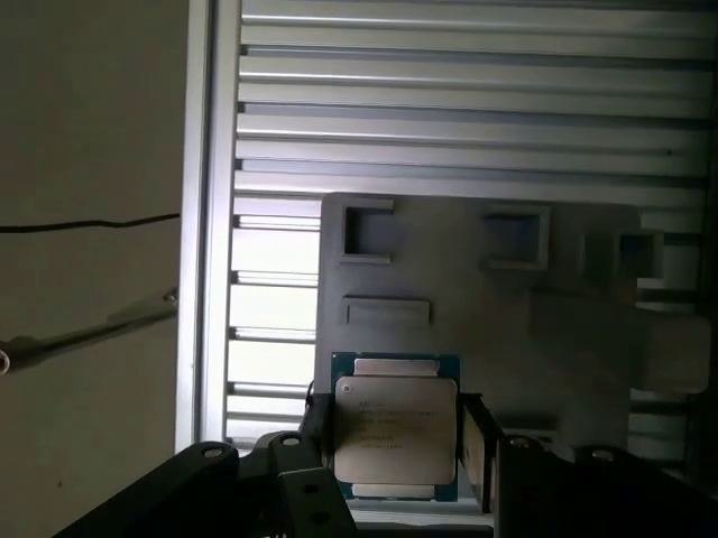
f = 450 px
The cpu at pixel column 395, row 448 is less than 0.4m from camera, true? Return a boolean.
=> true
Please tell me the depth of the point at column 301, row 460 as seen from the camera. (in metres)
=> 0.107
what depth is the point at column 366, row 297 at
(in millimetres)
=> 301
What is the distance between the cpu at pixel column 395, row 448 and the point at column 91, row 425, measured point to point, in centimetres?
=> 130.1
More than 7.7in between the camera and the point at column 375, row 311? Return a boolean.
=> true
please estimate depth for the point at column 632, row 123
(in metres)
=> 0.301
